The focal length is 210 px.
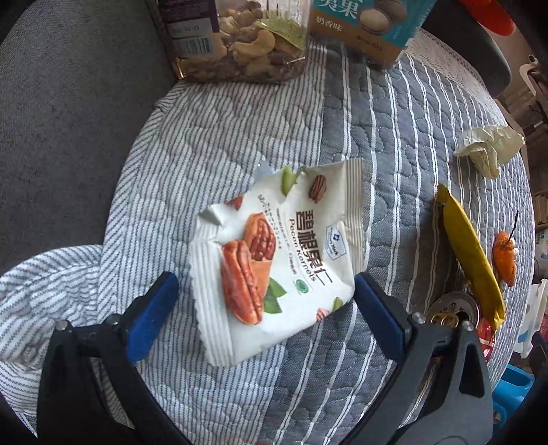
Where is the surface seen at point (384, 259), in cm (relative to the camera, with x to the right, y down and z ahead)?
(7.5, 2.7, 11.4)

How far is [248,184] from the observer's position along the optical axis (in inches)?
4.61

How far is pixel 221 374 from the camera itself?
0.10 metres

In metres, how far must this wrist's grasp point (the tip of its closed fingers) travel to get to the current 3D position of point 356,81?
0.16

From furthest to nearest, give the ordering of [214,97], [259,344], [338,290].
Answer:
[214,97] → [338,290] → [259,344]

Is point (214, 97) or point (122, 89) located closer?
point (122, 89)

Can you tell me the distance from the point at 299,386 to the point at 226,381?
0.04m

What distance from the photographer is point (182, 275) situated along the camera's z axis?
106 mm

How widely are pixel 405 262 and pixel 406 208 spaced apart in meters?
0.04

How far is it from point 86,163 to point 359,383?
0.676 ft

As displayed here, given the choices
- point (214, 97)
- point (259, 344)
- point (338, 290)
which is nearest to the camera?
point (259, 344)

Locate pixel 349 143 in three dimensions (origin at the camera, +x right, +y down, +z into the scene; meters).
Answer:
(0.056, -0.048, 0.126)

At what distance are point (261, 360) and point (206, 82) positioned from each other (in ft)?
0.61

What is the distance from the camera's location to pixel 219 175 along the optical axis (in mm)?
117

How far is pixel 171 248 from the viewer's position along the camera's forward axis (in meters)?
0.11

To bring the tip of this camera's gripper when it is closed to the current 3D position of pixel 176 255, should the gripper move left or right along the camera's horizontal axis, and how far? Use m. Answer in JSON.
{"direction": "left", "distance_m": 0.048}

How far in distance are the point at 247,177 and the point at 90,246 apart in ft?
0.32

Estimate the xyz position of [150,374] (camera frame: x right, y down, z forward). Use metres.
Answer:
(-0.073, 0.102, 0.091)

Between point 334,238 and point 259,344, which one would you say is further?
point 334,238

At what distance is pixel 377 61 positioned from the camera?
12.7 centimetres

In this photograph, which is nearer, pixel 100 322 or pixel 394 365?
pixel 100 322

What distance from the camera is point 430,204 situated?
4.81 inches

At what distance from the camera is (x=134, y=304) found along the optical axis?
73 millimetres

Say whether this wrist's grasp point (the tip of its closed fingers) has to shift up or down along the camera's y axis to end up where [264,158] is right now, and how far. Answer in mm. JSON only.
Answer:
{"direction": "up", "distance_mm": 68}

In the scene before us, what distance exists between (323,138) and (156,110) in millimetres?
111

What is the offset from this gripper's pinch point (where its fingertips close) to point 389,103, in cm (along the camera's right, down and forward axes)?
(10.3, -12.6, 0.1)

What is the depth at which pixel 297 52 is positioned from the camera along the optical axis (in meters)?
0.11
